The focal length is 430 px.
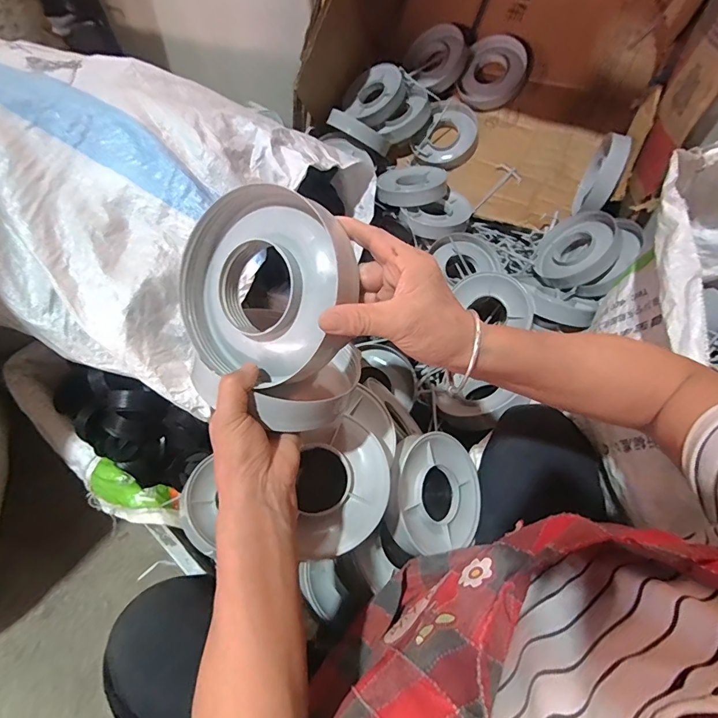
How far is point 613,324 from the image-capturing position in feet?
2.041

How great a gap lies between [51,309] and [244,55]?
0.981 m

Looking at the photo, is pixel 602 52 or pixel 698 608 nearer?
pixel 698 608

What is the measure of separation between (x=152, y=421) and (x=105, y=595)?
0.385 metres

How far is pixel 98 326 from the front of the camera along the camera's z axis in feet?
1.877

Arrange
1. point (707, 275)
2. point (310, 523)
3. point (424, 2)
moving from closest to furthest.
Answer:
1. point (310, 523)
2. point (707, 275)
3. point (424, 2)

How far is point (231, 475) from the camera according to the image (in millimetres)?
318

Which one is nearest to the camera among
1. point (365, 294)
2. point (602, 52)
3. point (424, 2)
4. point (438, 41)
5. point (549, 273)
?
point (365, 294)

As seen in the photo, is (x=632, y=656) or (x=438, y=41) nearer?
(x=632, y=656)

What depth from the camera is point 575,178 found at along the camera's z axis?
95.2cm

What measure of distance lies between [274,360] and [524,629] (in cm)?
25.8

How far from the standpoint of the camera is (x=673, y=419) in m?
0.327

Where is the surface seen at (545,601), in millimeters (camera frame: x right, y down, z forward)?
(118, 154, 271)

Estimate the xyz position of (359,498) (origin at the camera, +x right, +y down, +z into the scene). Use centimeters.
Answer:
(0.1, 14.7, 44.9)

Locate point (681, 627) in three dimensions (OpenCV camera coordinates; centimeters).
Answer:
(15.2, 12.7, 20.2)

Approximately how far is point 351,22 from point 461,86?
0.290m

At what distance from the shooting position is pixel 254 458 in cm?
32.0

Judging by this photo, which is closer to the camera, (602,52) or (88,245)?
(88,245)

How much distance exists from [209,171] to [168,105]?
130 mm

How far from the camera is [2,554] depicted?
31.27 inches

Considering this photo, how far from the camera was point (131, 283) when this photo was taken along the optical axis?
581mm

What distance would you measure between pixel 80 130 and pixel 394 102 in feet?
2.298

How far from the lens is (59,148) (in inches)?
23.81
